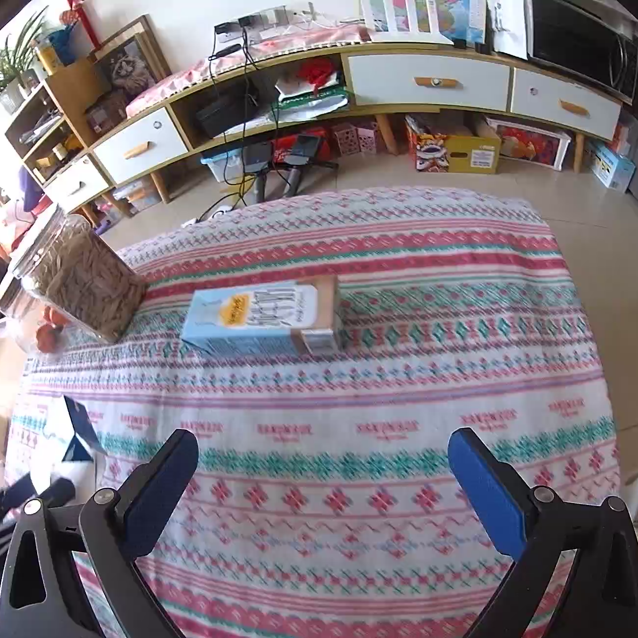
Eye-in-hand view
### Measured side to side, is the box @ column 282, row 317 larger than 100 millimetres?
No.

